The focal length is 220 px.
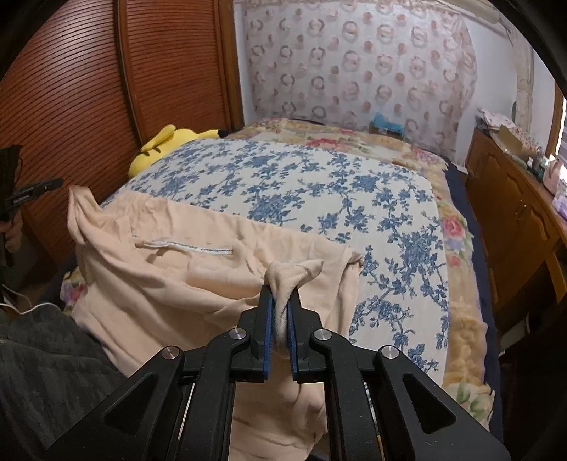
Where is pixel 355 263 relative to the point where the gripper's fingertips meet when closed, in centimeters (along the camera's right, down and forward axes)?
(8.9, -0.3, 11.2)

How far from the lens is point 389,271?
0.784 ft

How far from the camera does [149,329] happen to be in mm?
200

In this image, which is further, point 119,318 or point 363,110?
point 363,110

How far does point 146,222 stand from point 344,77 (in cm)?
210.5

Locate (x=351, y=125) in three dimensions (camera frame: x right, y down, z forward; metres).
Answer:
(0.727, -1.091, 1.890)

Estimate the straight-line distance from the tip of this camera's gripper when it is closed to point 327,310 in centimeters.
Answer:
8.3

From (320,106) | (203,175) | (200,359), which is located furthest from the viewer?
(320,106)

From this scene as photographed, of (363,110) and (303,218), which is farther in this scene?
(363,110)

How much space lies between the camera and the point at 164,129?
85.2 centimetres

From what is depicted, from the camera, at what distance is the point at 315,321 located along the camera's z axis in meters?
0.09

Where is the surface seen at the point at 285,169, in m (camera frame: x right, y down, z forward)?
(0.016, -0.131, 0.424)

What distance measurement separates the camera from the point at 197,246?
0.920 feet

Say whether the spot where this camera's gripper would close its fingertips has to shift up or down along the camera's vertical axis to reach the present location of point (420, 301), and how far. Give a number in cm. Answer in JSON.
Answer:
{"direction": "down", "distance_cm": 4.0}

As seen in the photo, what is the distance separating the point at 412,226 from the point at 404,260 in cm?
7.6

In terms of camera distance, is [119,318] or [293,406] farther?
[119,318]

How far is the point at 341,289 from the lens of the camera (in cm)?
21.8

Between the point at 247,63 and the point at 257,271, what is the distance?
2.49m

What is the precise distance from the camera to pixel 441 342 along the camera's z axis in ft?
0.54

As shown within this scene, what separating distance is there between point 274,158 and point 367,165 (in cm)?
20.4

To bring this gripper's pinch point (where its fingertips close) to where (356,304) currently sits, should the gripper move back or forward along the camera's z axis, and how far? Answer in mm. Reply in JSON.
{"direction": "forward", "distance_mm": 83}

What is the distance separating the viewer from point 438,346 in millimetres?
160

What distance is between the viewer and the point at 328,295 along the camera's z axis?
0.20 m

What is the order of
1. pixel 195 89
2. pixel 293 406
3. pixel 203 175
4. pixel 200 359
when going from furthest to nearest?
pixel 195 89 > pixel 203 175 > pixel 293 406 > pixel 200 359

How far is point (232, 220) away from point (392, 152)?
3.968ft

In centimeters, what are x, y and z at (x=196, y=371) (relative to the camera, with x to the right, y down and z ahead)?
(-2.8, 4.7, 6.1)

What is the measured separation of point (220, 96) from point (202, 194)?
1.23m
